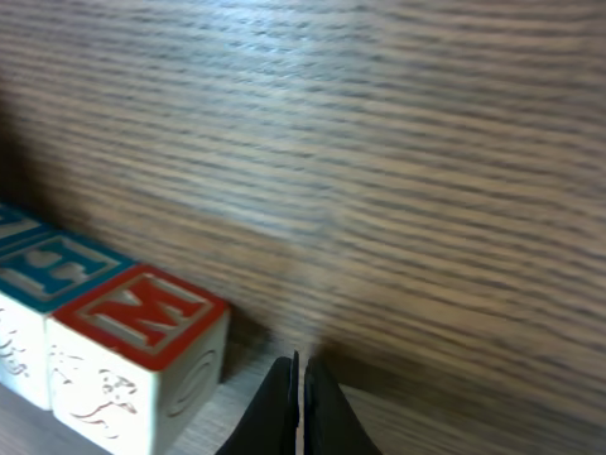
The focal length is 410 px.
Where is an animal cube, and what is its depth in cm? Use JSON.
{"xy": [136, 335], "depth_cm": 9.0}
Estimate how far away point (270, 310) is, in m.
0.101
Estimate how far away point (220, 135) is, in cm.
9.1
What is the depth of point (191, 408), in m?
0.101
